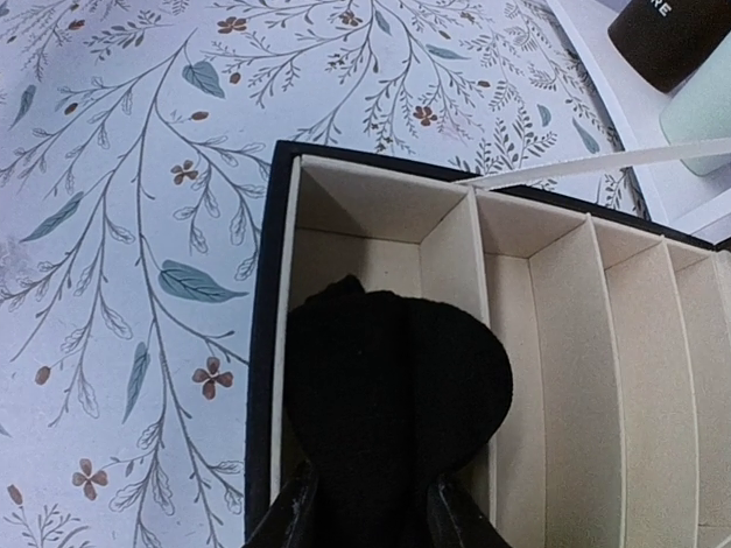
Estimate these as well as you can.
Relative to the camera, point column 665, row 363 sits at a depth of 15.0 cm.
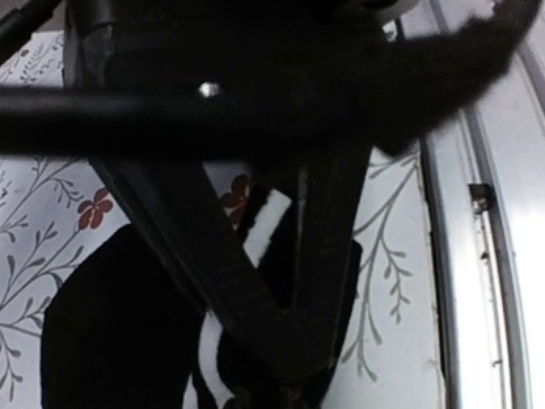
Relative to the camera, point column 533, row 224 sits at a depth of 11.3 cm.
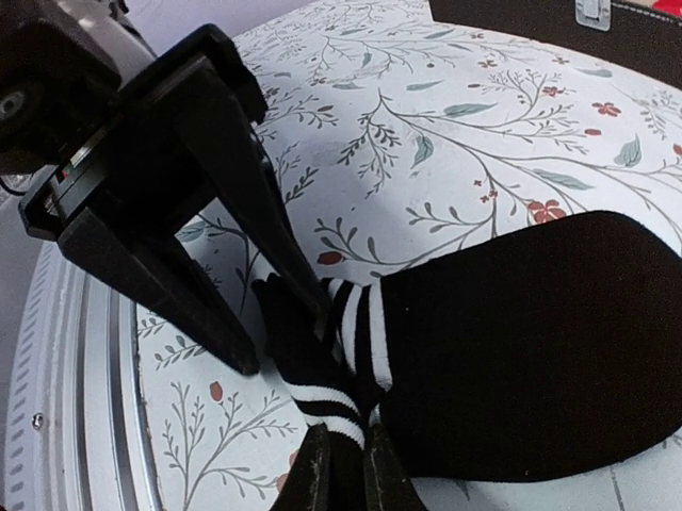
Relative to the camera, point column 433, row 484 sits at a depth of 8.5 cm.
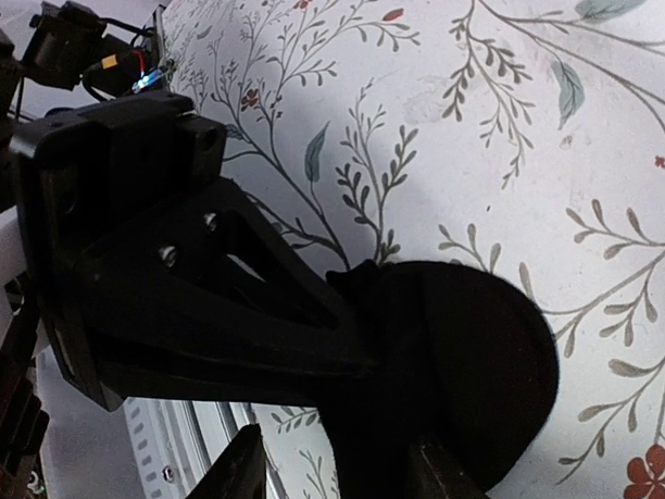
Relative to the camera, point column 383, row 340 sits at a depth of 10.8 cm.
